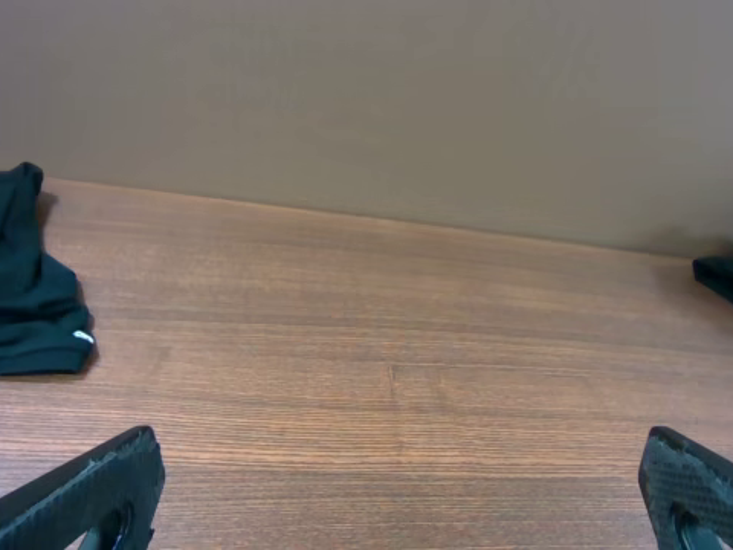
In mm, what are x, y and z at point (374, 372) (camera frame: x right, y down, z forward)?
(7, 74, 379)

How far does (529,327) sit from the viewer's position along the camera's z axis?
46.5cm

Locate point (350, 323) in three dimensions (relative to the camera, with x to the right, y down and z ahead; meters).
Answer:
(-0.013, 0.041, 0.429)

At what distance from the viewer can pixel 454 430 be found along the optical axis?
33.8 cm

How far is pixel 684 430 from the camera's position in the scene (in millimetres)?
369

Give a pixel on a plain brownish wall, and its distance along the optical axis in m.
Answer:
(405,92), 0.552 m

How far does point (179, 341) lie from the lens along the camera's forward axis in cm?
37.8

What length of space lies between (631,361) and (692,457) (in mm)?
415

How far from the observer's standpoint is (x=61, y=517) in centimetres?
7.2

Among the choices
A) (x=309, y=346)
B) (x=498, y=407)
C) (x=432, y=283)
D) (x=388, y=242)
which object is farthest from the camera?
(x=388, y=242)

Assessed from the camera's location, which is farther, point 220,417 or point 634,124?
point 634,124

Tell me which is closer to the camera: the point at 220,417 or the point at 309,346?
the point at 220,417

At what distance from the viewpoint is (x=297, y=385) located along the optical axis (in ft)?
1.164

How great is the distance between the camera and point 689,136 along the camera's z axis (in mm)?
589

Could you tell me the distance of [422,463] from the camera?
31.0 cm

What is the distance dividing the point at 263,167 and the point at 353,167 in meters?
0.106

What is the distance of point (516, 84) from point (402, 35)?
0.141 m

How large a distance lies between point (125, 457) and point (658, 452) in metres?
0.094
